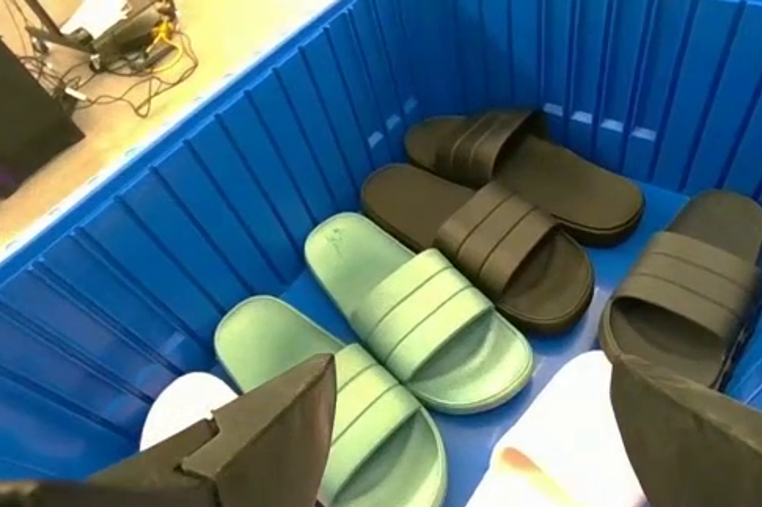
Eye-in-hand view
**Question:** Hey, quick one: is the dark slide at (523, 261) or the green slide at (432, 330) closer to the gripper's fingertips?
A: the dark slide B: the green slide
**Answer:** B

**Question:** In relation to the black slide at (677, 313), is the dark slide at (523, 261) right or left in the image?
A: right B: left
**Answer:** B

